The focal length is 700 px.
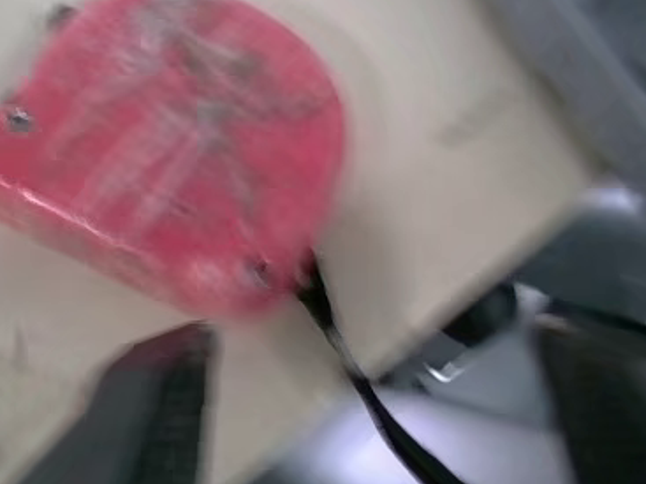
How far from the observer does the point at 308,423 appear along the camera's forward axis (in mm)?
132

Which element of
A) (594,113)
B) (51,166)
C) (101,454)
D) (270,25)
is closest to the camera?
(101,454)

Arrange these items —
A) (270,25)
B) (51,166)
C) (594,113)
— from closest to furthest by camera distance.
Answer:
(51,166) → (270,25) → (594,113)

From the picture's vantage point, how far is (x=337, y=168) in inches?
5.02

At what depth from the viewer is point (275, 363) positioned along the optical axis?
0.433 ft

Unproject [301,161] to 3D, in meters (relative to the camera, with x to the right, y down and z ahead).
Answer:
(-0.004, -0.014, 0.125)

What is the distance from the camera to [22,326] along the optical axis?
118 millimetres

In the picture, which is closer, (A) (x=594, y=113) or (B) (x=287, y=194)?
(B) (x=287, y=194)

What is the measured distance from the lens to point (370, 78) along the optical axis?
0.157 metres

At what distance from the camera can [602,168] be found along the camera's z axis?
0.170 m

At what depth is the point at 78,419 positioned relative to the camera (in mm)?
72

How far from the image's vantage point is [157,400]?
0.237ft

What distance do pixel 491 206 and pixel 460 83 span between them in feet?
0.099

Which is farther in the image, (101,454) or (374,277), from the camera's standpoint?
(374,277)

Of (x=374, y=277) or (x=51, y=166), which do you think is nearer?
(x=51, y=166)

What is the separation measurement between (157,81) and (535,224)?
3.59 inches

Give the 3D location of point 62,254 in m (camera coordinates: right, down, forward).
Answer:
(-0.047, 0.002, 0.126)

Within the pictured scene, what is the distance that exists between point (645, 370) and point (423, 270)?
0.074 metres

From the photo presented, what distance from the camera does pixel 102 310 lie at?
0.408 ft

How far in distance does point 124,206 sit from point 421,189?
6.9 centimetres

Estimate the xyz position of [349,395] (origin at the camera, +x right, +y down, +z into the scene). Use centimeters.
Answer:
(0.6, 3.1, 13.9)
